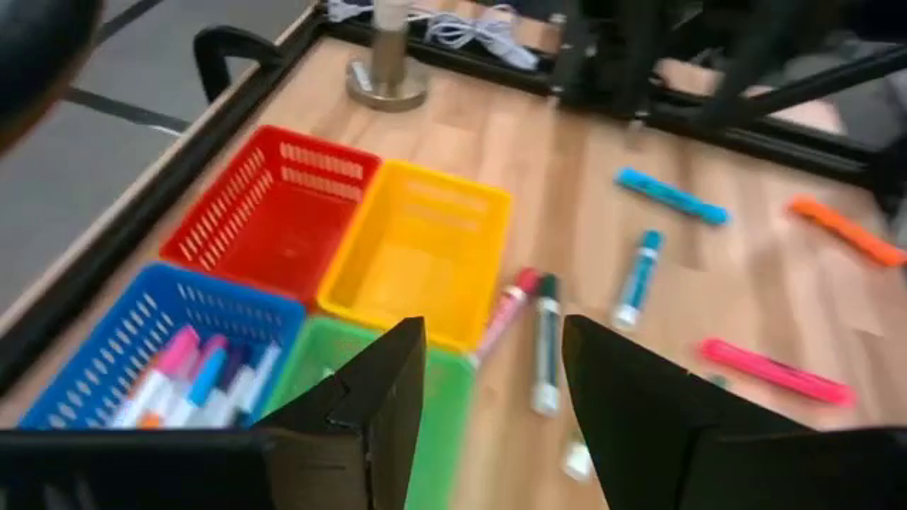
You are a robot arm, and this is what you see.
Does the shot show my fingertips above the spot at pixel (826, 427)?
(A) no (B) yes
B
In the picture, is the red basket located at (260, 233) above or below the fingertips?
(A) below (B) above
B
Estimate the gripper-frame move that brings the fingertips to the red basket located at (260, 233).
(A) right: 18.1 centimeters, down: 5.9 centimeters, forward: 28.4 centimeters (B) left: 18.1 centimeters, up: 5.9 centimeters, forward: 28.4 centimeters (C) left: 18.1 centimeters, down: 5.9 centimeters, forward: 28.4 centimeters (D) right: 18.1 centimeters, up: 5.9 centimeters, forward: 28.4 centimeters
C
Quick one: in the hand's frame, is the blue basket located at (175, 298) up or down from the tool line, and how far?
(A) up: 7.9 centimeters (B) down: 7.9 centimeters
B
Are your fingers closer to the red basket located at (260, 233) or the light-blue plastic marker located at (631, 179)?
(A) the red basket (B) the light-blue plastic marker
A
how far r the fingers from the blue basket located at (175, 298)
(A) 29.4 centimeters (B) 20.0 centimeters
A
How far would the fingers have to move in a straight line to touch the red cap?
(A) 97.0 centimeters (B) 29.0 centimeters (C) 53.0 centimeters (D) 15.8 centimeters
B
